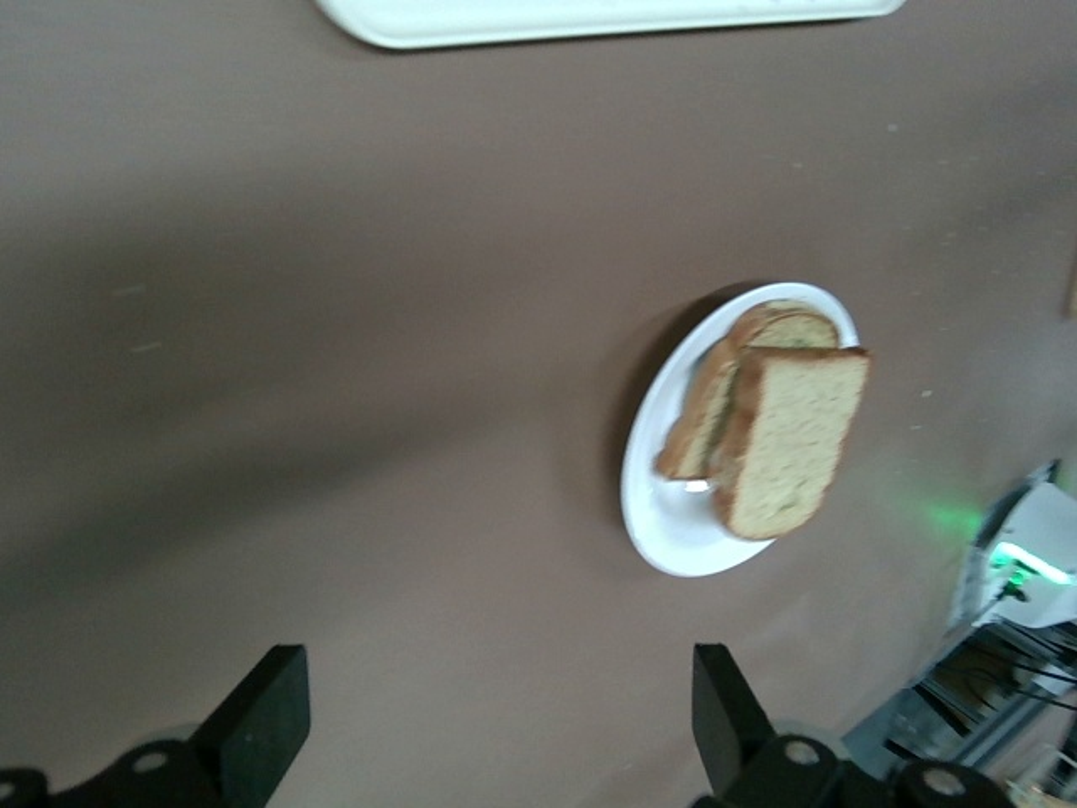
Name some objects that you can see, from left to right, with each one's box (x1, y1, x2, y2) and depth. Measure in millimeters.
1. white plate: [621, 283, 858, 577]; 480 mm
2. bread slice: [655, 301, 838, 480]; 433 mm
3. bread slice: [710, 348, 870, 539]; 438 mm

